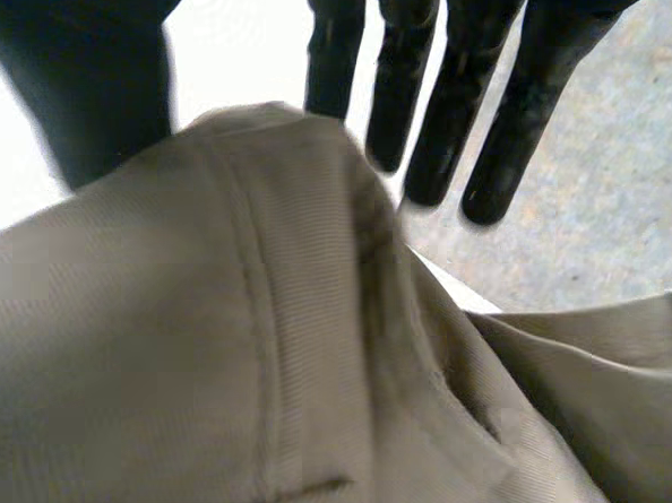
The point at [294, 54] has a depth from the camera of 647 millimeters.
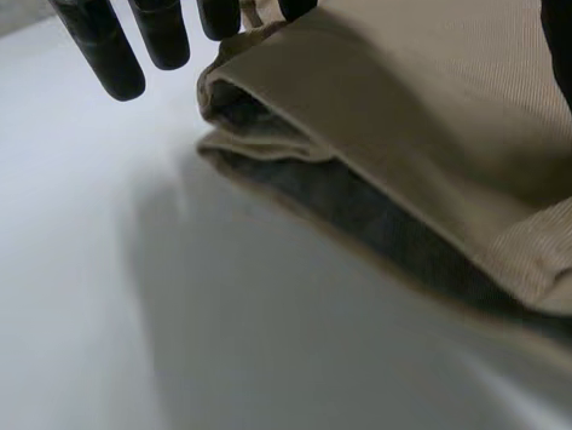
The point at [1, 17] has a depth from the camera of 551 millimeters.
